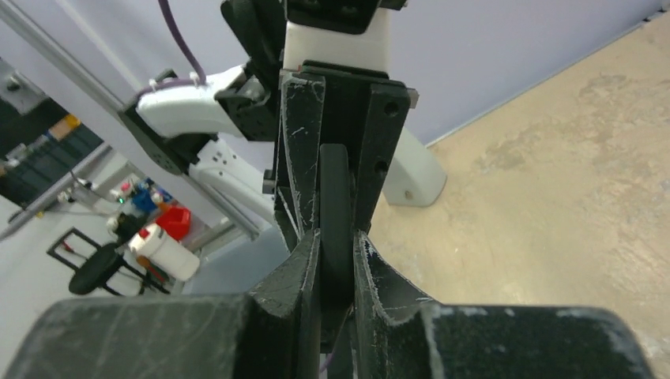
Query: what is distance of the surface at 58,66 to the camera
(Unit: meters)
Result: approximately 0.61 meters
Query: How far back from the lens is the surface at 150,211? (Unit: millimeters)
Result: approximately 1620 millimeters
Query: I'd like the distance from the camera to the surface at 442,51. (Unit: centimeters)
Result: approximately 71 centimeters
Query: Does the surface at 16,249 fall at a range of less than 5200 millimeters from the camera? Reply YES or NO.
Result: YES
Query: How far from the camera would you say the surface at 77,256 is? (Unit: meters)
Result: approximately 2.13 meters
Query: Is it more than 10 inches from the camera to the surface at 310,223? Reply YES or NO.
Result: NO
